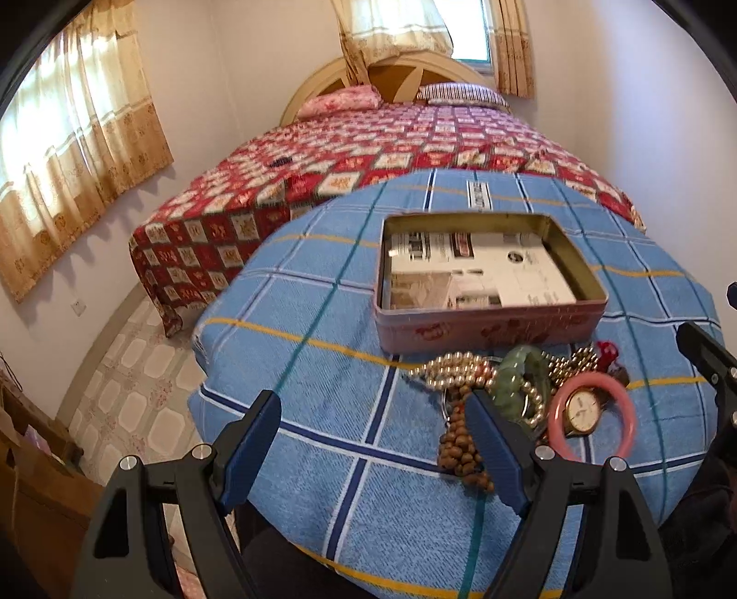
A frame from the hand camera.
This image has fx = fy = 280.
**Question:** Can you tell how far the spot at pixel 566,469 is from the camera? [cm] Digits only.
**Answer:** 5.7

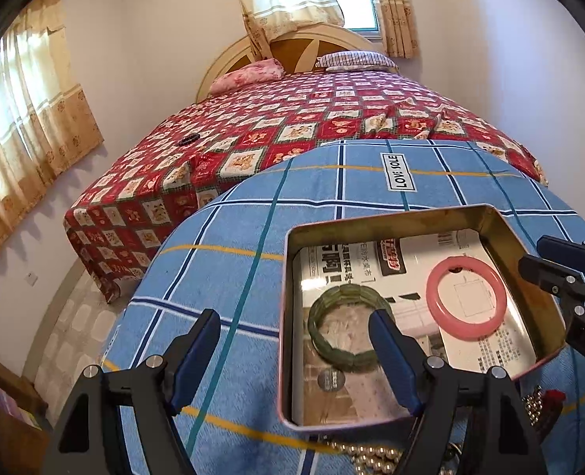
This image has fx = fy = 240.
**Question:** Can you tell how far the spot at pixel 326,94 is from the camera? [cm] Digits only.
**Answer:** 84.2

